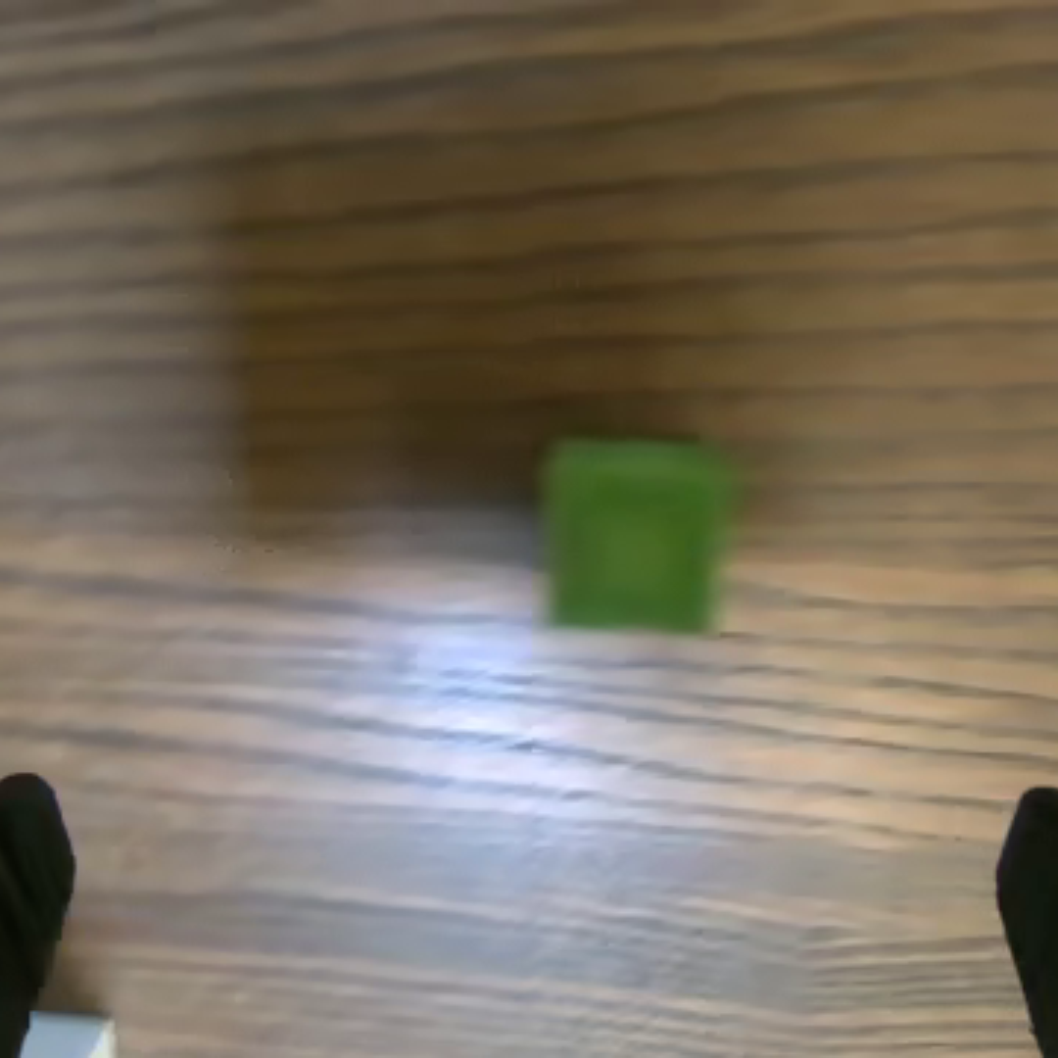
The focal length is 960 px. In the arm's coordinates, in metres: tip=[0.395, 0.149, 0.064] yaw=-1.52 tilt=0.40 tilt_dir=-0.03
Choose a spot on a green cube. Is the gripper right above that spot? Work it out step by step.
Green cube: pixel (636, 536)
Going straight down, the gripper lands at: (555, 612)
Gap right in the picture ~ 0.013 m
Gap up in the picture ~ 0.019 m
Picture right, in the arm's axes = (cos(yaw), sin(yaw)) = (cos(-1.52), sin(-1.52)) = (0.051, -0.999)
Picture up, in the arm's axes = (-sin(yaw), cos(yaw)) = (0.999, 0.051)
Move = gap right * picture right + gap up * picture up = 0.013 * (0.051, -0.999) + 0.019 * (0.999, 0.051) = (0.020, -0.012) m
Target = tip + move = (0.395, 0.149) + (0.020, -0.012) = (0.415, 0.137) m
Length of the move = sqrt(0.020**2 + (-0.012)**2) = 0.023 m
Lined up (within 0.02 m)? 0.023 >= 0.02, so no
